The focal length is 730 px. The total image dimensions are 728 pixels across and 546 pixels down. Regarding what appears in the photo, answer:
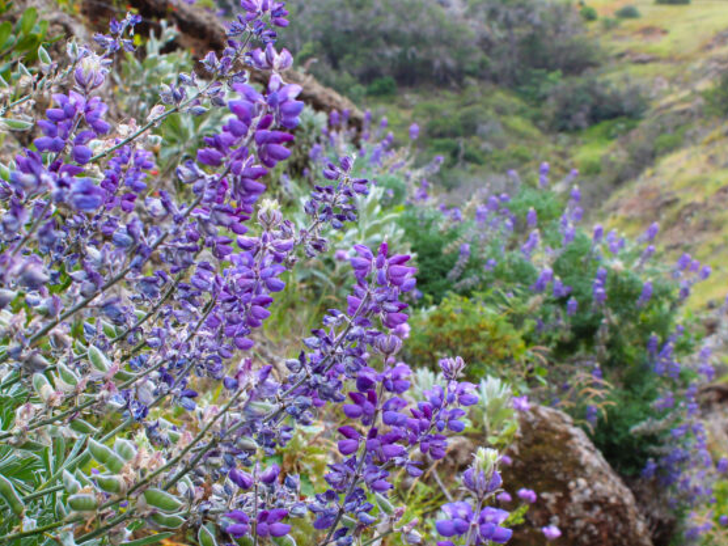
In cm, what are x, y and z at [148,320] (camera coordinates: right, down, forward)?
(-40, 9, 137)

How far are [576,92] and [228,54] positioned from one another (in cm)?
3793

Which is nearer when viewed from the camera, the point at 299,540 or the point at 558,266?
the point at 299,540

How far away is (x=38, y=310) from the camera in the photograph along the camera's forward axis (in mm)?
984

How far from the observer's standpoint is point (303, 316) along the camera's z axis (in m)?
4.01

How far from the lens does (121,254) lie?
1116 millimetres

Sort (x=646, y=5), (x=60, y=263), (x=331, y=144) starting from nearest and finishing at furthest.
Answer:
(x=60, y=263) → (x=331, y=144) → (x=646, y=5)

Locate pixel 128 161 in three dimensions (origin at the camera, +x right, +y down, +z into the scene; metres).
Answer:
(-0.43, -0.20, 1.34)

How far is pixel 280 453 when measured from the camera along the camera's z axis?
8.12 feet

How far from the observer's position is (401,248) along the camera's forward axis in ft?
15.0

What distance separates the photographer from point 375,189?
5088 mm

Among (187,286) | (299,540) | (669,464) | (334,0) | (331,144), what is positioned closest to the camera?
(187,286)

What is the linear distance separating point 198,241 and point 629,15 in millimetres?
55652

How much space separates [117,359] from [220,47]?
6482mm

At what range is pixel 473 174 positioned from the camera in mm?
21182

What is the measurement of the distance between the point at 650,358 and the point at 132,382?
5383 mm

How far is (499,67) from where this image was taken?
125ft

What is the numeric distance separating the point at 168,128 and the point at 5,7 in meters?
1.30

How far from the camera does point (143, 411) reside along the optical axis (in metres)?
1.27

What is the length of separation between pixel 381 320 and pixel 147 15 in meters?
7.22

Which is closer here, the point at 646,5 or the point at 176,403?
the point at 176,403

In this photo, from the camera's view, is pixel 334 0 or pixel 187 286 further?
pixel 334 0

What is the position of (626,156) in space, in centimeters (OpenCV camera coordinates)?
(1130, -501, 3097)
